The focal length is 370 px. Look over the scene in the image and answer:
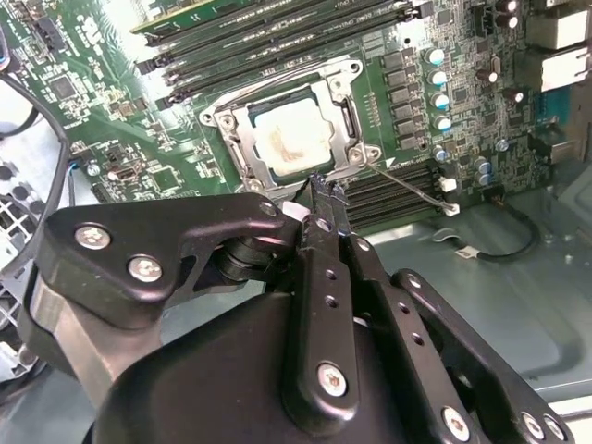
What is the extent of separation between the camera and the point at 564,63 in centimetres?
18.6

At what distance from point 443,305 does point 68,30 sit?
23.3 cm

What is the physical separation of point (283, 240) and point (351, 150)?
0.136 m

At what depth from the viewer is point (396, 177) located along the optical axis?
9.82 inches

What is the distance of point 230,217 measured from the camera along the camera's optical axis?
0.099m

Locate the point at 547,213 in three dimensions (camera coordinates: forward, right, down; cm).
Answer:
(22.1, 15.4, -0.4)

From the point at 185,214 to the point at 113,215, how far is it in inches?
0.67

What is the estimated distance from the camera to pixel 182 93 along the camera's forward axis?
217 mm

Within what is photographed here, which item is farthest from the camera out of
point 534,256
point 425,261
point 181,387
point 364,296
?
point 425,261

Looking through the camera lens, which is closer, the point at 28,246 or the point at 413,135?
the point at 28,246

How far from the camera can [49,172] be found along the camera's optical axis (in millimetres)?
260

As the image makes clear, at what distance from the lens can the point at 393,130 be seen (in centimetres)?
23.3

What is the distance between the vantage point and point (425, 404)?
2.58 inches

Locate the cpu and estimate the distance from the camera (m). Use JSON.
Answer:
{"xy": [289, 139], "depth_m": 0.227}

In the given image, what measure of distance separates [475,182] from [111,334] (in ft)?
0.821

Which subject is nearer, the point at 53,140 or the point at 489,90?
the point at 489,90

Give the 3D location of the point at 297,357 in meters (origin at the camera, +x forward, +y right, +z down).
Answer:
(0.065, 0.001, 0.024)

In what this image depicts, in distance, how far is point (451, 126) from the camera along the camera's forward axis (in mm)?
232
